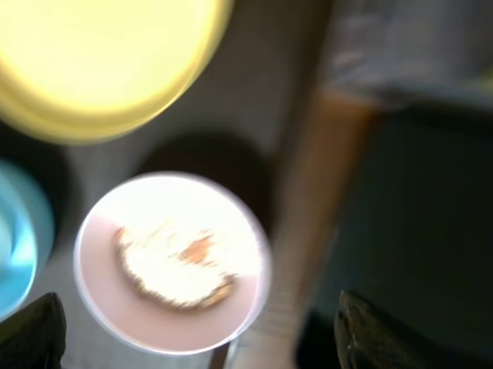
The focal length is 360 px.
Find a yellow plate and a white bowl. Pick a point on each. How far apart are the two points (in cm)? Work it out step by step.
Yellow plate: at (83, 58), depth ≈ 24.3 cm
White bowl: at (163, 193), depth ≈ 24.8 cm
Difference in the image plane ≈ 10.6 cm
Depth difference = 24.8 - 24.3 = 0.5 cm
Straight-line distance = √(difference in the image plane² + depth difference²) = √(10.6² + 0.5²) = 10.6 cm
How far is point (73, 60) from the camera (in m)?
0.244
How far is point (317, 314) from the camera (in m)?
0.266
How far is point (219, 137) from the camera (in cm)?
24.6
